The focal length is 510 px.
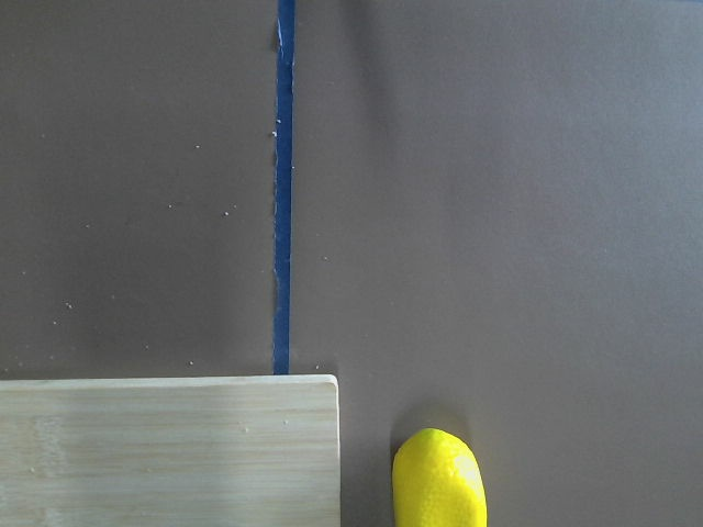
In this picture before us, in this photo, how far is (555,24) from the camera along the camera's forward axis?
0.308 meters

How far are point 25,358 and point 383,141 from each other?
0.842 ft

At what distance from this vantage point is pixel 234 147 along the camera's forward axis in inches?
12.02

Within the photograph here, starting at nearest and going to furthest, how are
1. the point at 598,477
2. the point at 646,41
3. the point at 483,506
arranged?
the point at 483,506 → the point at 646,41 → the point at 598,477

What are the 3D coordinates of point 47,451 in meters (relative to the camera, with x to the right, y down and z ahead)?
(-0.181, 0.113, 0.301)

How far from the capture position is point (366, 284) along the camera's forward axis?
1.036ft

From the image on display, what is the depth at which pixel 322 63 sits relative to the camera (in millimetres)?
303

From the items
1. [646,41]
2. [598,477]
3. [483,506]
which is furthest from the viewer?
[598,477]

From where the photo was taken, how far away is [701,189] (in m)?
0.321

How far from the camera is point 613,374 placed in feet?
1.077

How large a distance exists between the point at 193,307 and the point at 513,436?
0.220 meters

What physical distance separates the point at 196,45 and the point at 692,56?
0.305 m

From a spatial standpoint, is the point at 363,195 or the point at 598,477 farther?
the point at 598,477

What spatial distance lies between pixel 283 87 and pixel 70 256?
0.165 m

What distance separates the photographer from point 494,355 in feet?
1.061

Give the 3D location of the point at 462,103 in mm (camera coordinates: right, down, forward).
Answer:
(68, -96, 309)

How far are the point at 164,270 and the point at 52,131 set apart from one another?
10.5 cm

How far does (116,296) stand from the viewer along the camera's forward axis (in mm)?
310

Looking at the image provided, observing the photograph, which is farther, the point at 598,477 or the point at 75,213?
the point at 598,477

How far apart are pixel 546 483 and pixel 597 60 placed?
10.67 inches

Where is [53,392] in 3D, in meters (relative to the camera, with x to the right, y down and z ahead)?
(-0.177, 0.078, 0.299)

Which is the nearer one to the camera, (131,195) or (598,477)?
(131,195)

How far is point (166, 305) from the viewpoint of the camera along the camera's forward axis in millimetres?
311
